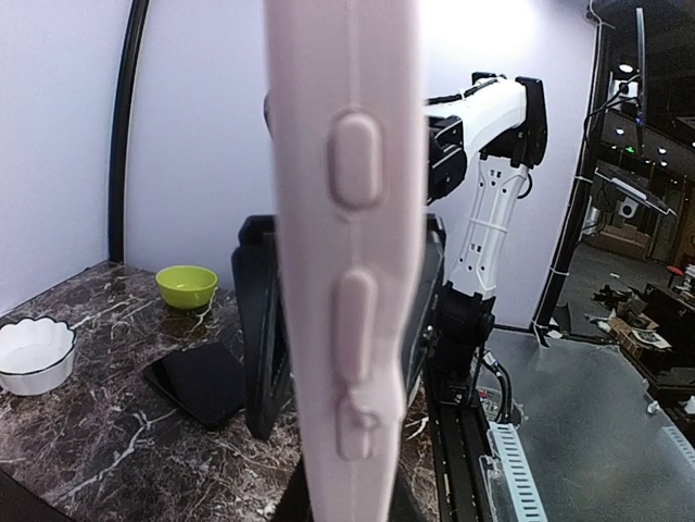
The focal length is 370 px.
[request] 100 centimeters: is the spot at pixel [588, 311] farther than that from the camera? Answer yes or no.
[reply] Yes.
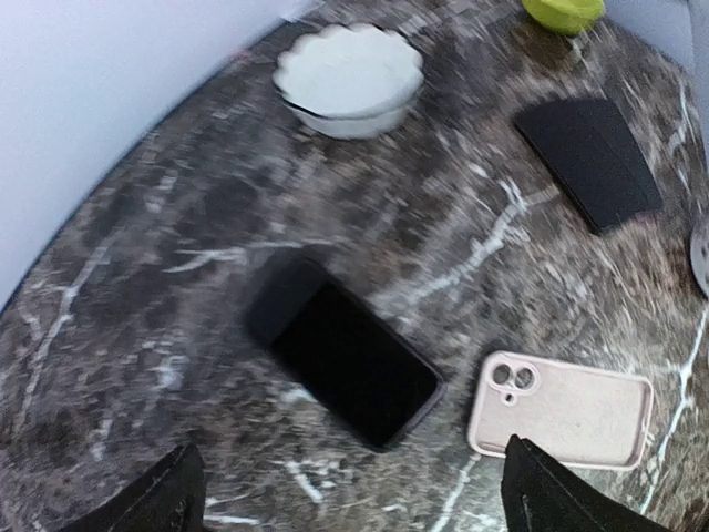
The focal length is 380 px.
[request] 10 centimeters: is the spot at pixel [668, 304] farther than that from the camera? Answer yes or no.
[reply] Yes.
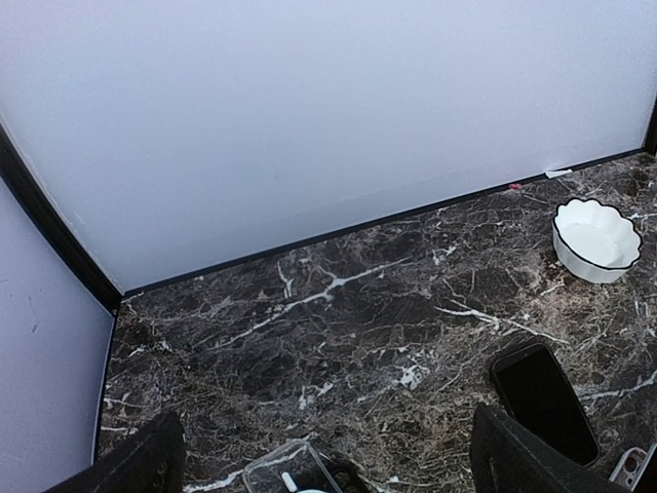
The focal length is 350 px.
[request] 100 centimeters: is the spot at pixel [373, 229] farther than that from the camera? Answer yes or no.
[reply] No.
